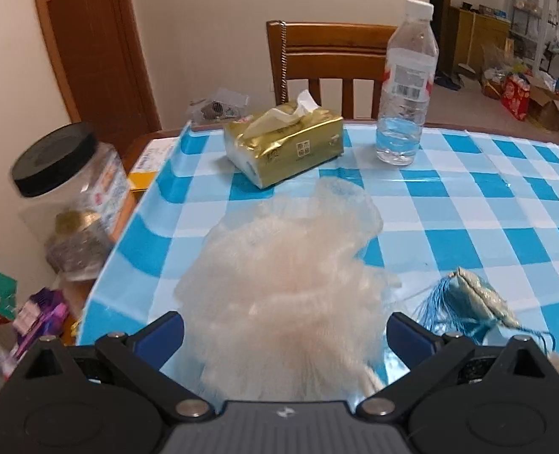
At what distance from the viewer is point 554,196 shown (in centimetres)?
35.5

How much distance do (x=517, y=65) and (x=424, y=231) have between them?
3.948 m

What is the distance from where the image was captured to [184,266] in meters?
0.307

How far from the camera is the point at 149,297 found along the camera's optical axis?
27.8cm

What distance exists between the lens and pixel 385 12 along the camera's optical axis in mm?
1508

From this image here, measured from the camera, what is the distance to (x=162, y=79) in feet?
6.021

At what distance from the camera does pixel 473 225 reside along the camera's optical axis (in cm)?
32.3

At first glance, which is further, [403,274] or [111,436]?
[403,274]

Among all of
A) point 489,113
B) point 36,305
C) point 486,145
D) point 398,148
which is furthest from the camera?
point 489,113

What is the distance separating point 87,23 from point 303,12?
4.234 ft

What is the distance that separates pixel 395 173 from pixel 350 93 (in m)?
0.467

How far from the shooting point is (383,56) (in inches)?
27.14

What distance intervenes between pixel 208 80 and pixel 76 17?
3.246 ft

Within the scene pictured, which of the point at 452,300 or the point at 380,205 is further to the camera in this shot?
the point at 380,205

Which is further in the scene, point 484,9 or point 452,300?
point 484,9

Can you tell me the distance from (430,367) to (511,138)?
614 mm

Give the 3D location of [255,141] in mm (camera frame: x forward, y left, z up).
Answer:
(370, 28, 103)

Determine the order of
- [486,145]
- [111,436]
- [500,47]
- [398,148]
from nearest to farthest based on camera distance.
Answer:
1. [111,436]
2. [398,148]
3. [486,145]
4. [500,47]

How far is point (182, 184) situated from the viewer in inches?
15.97

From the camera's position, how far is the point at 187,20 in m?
1.569

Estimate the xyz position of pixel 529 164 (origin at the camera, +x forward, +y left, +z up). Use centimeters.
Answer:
(41.4, -43.5, 11.6)

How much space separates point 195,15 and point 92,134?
1.803 meters

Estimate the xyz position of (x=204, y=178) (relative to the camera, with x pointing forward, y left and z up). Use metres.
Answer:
(0.411, 0.100, 0.064)
